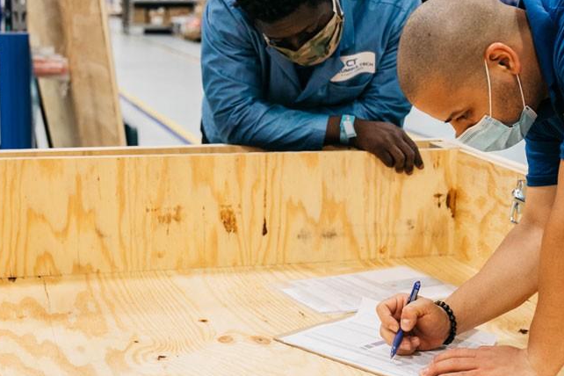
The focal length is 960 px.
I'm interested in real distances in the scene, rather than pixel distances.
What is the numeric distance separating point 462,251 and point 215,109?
0.73m

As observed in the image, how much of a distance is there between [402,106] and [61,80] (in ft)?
8.44

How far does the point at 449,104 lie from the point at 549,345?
409mm

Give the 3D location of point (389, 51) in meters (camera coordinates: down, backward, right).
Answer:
(-0.38, -2.65, 0.30)

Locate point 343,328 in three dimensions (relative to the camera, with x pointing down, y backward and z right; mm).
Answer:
(266, -1830, 117)

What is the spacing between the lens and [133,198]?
7.16 ft

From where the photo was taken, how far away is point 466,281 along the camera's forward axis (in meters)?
1.94

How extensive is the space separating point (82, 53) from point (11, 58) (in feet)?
1.54

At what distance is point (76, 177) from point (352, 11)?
2.99 ft

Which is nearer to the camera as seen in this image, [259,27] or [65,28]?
[259,27]

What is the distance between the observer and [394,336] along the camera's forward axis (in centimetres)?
172

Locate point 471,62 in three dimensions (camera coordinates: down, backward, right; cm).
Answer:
(-20, -148, 30)

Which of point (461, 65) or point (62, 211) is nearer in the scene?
point (461, 65)

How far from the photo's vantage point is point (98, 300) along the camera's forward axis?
2.01m

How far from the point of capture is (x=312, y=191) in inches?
90.0

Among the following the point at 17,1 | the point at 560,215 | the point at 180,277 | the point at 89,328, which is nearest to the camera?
the point at 560,215

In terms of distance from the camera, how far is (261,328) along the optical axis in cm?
185

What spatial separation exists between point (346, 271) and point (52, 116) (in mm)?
3438

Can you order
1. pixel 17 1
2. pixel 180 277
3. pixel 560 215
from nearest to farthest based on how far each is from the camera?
1. pixel 560 215
2. pixel 180 277
3. pixel 17 1

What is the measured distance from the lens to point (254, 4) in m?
2.28

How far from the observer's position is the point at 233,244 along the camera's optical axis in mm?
2250

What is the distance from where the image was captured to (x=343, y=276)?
7.15 ft

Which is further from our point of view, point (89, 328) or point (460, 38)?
point (89, 328)
